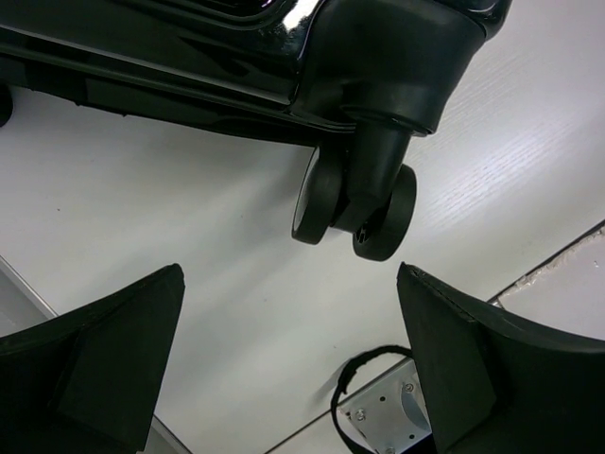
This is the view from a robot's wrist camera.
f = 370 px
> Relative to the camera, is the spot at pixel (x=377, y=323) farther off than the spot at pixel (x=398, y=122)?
yes
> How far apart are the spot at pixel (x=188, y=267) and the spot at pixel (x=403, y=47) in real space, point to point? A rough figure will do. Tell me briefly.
Straight line: 11 inches.
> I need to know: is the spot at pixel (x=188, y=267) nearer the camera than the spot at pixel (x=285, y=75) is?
no
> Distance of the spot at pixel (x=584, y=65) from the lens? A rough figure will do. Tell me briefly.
Roughly 14 inches from the viewpoint.
